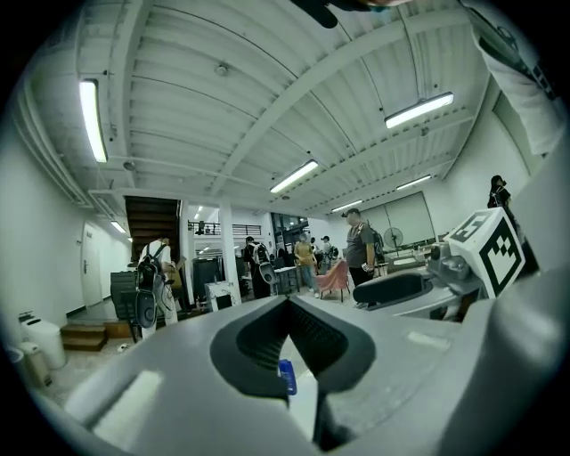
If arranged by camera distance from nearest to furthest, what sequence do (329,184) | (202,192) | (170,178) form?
(170,178)
(202,192)
(329,184)

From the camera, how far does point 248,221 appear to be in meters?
5.26

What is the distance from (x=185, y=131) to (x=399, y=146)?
11.347 feet

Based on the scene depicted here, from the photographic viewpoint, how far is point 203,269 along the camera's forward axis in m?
2.47

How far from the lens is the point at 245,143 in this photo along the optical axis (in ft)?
5.46

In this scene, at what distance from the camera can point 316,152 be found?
221.1 centimetres

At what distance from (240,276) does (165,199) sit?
255.8 centimetres

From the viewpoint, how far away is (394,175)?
317.1 centimetres

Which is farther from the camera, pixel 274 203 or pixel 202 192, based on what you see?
pixel 274 203

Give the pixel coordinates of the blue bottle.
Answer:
(286, 377)

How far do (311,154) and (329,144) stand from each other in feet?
1.20

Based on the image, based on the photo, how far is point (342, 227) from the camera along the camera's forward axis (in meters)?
4.36

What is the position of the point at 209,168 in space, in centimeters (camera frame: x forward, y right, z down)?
(212.7, -138.2, -108.7)

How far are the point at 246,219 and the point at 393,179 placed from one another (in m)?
5.29

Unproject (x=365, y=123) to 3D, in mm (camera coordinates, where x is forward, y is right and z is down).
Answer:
(1575, 1226, -1627)

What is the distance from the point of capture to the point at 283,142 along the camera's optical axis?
1903 mm

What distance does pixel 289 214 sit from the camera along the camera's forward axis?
4.33m

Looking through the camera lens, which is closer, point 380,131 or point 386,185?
point 380,131
